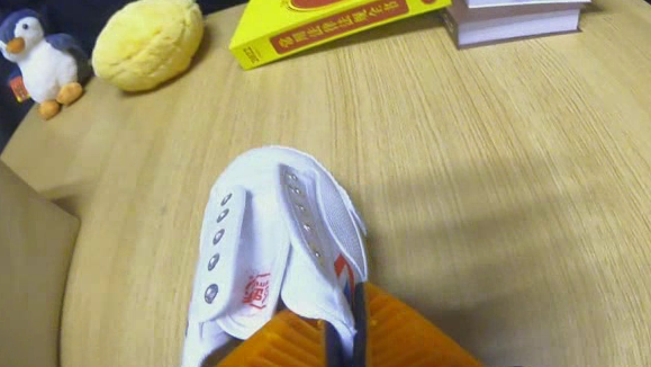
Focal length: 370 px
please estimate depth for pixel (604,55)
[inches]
10.6
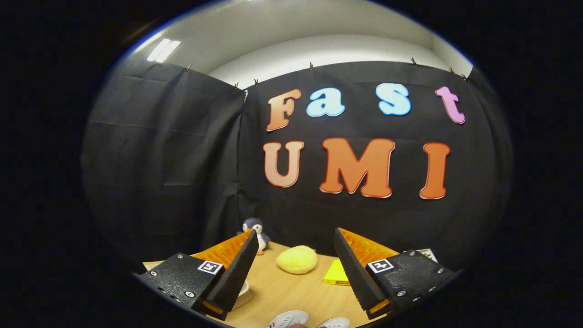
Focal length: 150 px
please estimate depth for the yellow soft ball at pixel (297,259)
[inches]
18.3
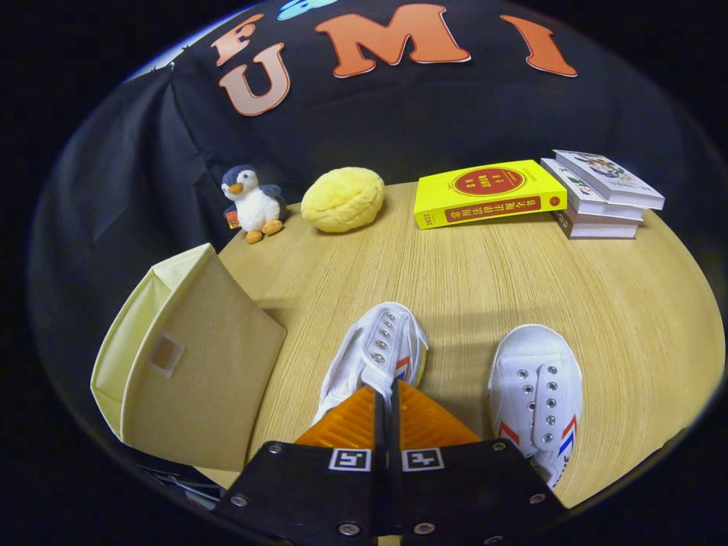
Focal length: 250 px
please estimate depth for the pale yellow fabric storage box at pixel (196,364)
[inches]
7.1
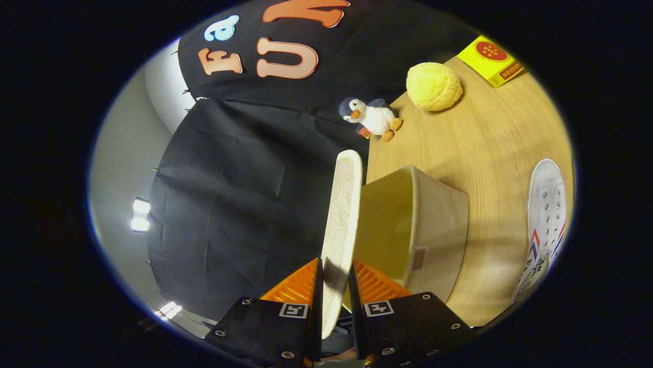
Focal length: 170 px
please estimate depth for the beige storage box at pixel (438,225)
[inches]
7.3
